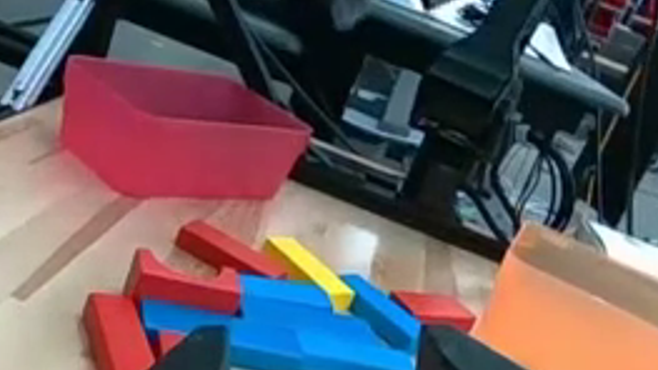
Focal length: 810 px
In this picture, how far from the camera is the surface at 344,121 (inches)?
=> around 45.2 in
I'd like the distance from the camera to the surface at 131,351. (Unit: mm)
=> around 377 mm
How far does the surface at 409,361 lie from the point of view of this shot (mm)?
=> around 489 mm
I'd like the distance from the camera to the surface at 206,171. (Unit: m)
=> around 0.631 m
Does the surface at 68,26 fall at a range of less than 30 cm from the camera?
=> nope
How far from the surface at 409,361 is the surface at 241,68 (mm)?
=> around 377 mm
